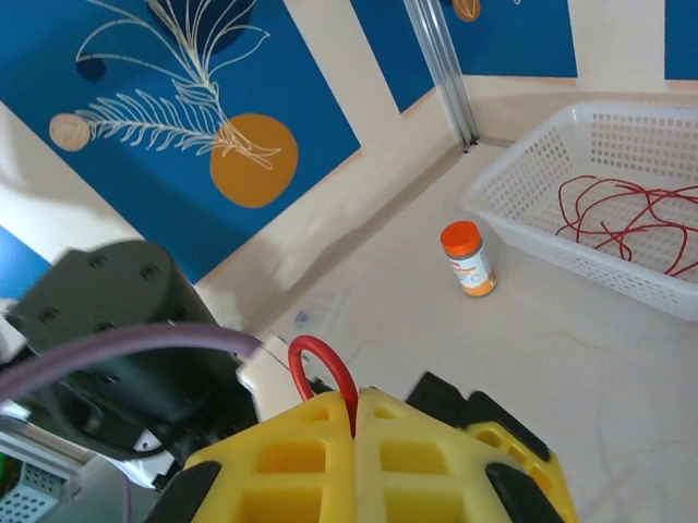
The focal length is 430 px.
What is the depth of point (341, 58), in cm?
75.6
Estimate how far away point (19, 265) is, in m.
0.625
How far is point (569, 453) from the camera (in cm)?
43.3
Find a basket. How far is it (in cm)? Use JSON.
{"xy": [35, 495], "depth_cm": 70.6}
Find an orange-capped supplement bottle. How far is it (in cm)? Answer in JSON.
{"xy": [461, 240], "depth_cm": 56.2}
